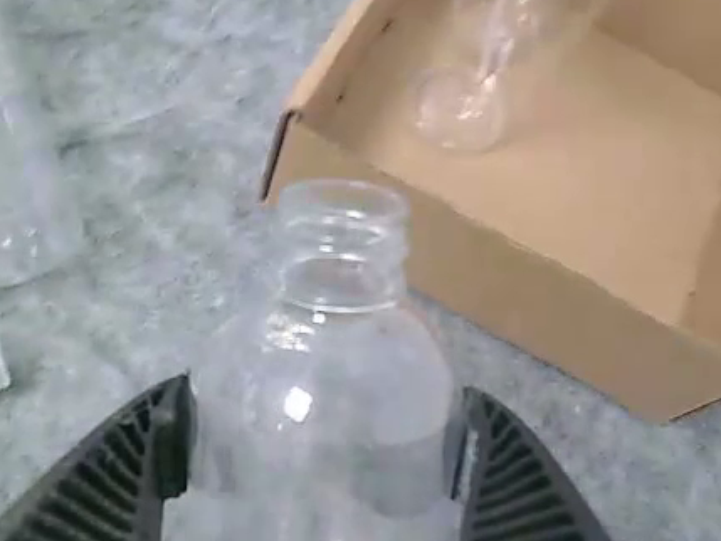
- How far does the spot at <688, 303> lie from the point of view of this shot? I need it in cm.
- I'd say 28.2cm.
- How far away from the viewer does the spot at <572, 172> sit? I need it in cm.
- Roughly 29.6cm from the viewpoint.
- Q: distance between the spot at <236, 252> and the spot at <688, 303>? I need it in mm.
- ~163mm
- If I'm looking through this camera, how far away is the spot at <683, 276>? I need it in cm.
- About 28.7cm from the camera.
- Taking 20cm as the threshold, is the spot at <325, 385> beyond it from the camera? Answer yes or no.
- No
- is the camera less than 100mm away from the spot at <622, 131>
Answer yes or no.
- No
